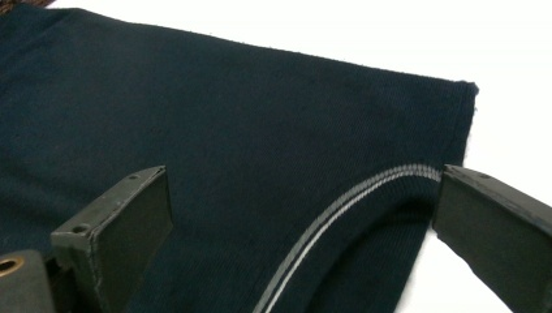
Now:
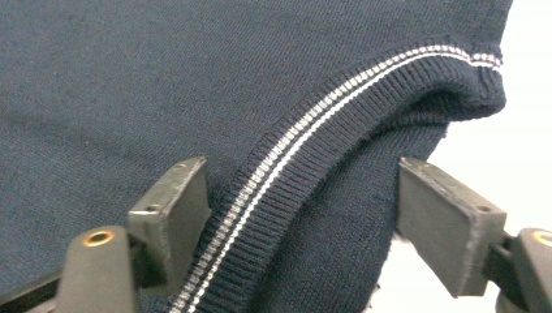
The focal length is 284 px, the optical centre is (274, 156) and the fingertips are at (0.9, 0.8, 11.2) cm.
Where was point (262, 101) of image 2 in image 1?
[293, 200]
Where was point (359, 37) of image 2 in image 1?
[362, 153]
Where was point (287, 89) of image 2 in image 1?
[310, 192]
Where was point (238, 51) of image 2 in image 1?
[276, 161]
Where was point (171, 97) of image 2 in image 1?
[228, 194]
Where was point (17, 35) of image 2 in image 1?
[123, 144]
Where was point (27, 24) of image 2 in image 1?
[130, 135]
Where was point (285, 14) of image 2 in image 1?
[309, 133]
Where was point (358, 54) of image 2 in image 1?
[361, 166]
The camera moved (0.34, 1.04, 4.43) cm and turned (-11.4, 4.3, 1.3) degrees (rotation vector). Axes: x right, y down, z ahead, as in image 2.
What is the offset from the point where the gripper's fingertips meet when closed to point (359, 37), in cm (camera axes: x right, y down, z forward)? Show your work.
In image 1: (362, 153)
Lens distortion: small
Corrected for the turn = (362, 153) rotated by (11.4, -4.3, -1.3) degrees = (340, 94)
Parallax in y = 94 - 37 = 57 px
Pixels from centre = 94 - 156 = -62 px
Depth = (focal length * move down - pixels from centre * move ahead) / parallax = (284 * 1.04 - (-62) * 4.43) / 57 = (295.36 - (-274.66)) / 57 = 570.02 / 57 = 10.0 cm
Right of the camera = (x - centre x) * depth / focal length = (359 - 274) * 10.0 / 284 = 3.0 cm
Down from the camera = (y - centre y) * depth / focal length = (37 - 156) * 10.0 / 284 = -4.2 cm
From the fingertips = (right, down, depth) - fingertips = (3.0, -4.2, 10.0) - (0.9, 0.8, 11.2) = (2.1, -5.0, -1.2) cm
Between the fingers? no
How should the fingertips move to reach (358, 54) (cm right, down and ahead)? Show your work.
In image 1: (361, 166)
Lens distortion: small
Corrected for the turn = (361, 166) rotated by (11.4, -4.3, -1.3) degrees = (339, 108)
Parallax in y = 108 - 54 = 54 px
Pixels from centre = 108 - 156 = -48 px
Depth = (focal length * move down - pixels from centre * move ahead) / parallax = (284 * 1.04 - (-48) * 4.43) / 54 = (295.36 - (-212.64)) / 54 = 508 / 54 = 9.4 cm
Right of the camera = (x - centre x) * depth / focal length = (358 - 274) * 9.4 / 284 = 2.8 cm
Down from the camera = (y - centre y) * depth / focal length = (54 - 156) * 9.4 / 284 = -3.4 cm
From the fingertips = (right, down, depth) - fingertips = (2.8, -3.4, 9.4) - (0.9, 0.8, 11.2) = (1.9, -4.2, -1.8) cm
Between the fingers? no
